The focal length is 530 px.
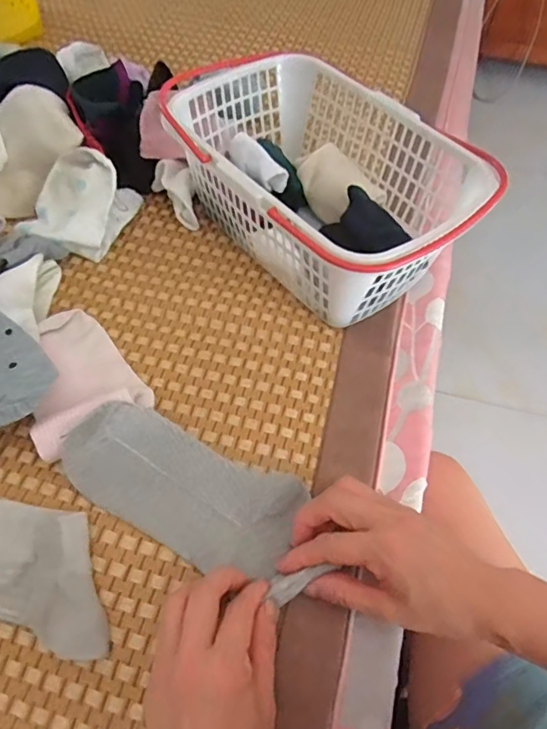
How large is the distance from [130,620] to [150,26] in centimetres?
83.8

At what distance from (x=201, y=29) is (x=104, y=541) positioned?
0.77 m

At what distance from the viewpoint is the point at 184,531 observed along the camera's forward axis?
0.38m

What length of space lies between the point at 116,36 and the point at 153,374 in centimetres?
63.0

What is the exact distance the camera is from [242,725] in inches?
11.02

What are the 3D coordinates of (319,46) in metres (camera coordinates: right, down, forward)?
(0.069, -0.472, 0.789)

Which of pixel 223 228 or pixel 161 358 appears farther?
pixel 223 228

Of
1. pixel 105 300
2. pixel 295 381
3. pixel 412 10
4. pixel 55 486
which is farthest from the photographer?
pixel 412 10

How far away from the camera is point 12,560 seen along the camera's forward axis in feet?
1.17

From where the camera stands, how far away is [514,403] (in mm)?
1141

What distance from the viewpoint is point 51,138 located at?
52.5 centimetres

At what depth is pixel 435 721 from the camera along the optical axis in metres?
0.45

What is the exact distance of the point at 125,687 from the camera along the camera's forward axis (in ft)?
1.12

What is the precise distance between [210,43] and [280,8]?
164 millimetres

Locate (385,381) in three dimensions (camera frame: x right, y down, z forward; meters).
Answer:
(0.099, 0.015, 0.466)

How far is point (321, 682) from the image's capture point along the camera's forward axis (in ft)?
1.14

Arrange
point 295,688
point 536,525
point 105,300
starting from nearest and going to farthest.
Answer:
point 295,688 → point 105,300 → point 536,525

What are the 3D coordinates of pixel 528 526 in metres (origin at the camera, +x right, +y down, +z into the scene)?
(0.485, 0.308, 1.013)

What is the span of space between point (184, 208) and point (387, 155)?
20.9 centimetres

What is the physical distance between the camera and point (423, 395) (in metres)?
0.47

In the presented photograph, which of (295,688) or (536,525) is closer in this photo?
(295,688)

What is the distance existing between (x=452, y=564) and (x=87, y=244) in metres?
0.41

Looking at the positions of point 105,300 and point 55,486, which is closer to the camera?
point 55,486
